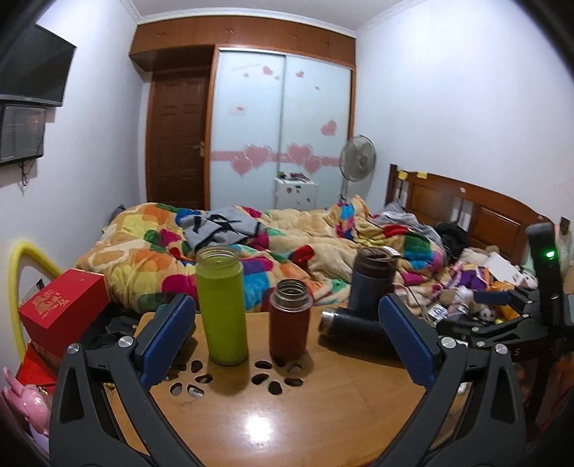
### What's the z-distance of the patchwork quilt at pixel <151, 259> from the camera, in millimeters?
564 mm

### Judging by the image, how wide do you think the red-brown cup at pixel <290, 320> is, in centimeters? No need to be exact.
6 cm

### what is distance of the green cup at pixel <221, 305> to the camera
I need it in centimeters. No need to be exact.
25 cm

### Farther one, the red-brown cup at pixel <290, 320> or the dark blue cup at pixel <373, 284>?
The dark blue cup

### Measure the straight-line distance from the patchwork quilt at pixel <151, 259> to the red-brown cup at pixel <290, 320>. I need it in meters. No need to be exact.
0.50 m

